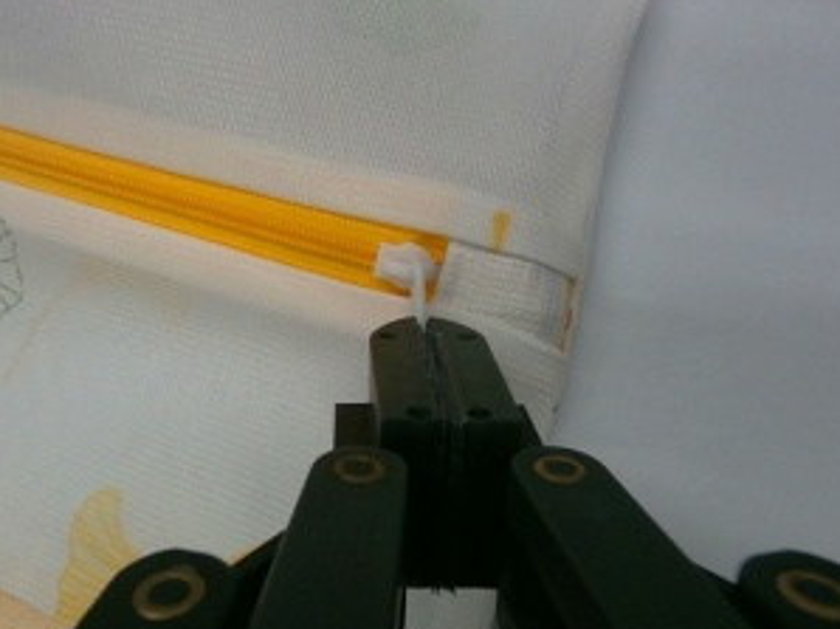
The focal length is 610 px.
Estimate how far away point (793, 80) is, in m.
0.122
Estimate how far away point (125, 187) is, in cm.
15.3
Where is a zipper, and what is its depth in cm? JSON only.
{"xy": [325, 241], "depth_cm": 12.9}
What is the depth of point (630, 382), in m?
0.116
